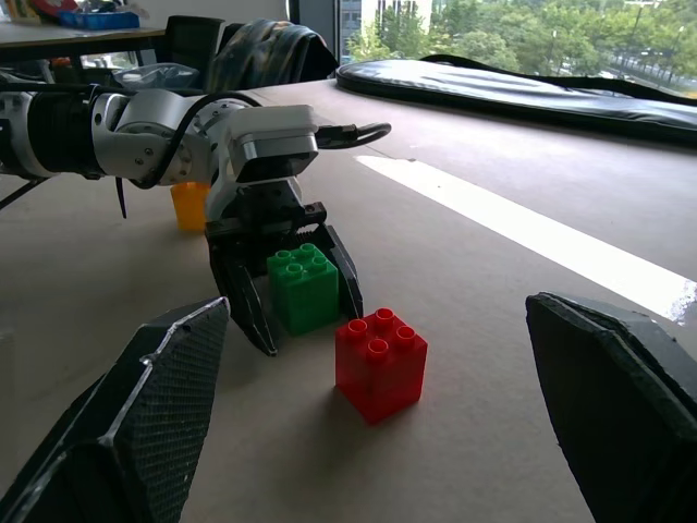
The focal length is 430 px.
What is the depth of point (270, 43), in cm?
91.0
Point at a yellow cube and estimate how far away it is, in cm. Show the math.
Position in the image: (191, 205)
Opposite edges: (184, 232), (190, 182)
Span in pixels = sqrt((190 - 184)^2 + (232 - 182)^2) = 50 px
Actual span ≈ 4.2 cm
Distance = focal length * actual span / span in pixels = 430 * 4.2 / 50 = 36.1 cm
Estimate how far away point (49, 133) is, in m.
0.282
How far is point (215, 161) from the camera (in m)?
0.291
